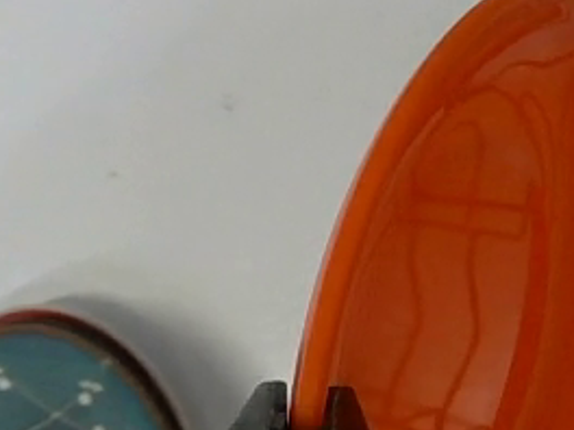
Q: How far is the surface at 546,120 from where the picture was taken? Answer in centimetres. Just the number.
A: 18.8
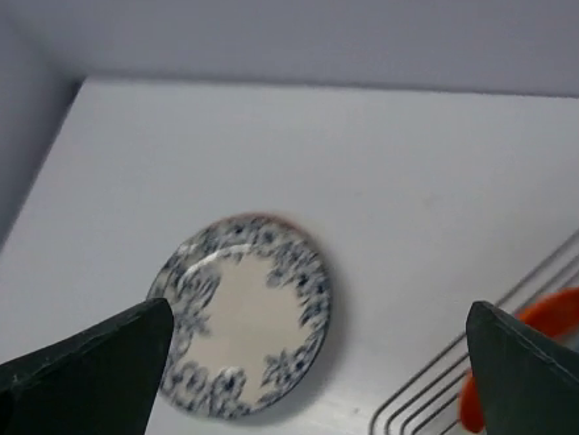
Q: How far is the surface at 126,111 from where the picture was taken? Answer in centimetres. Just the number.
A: 78.7
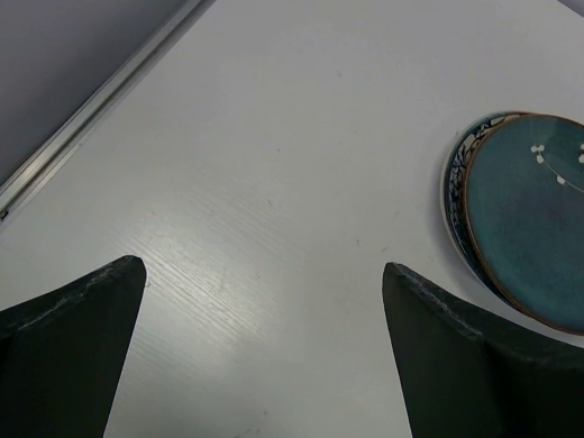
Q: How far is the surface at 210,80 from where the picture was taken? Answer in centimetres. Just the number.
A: 44.2
